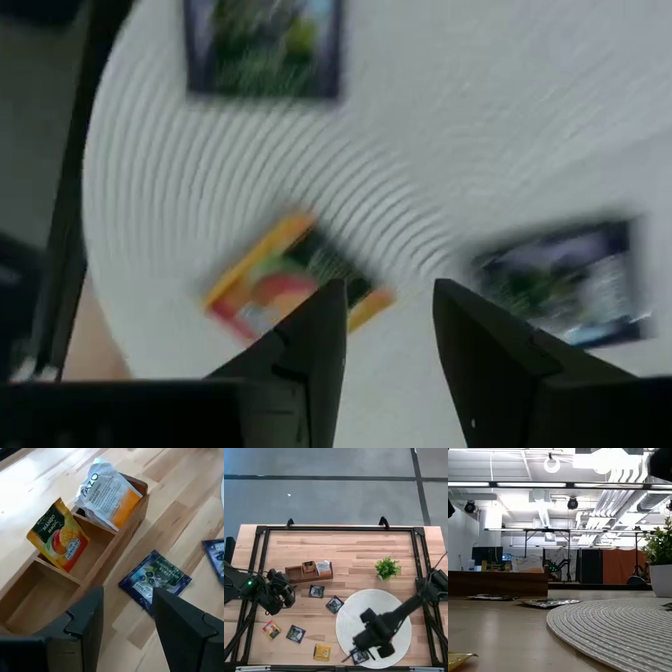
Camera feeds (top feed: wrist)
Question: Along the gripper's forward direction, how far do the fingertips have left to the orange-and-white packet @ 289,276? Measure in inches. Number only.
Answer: 2.8

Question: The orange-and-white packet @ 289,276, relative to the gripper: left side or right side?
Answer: left

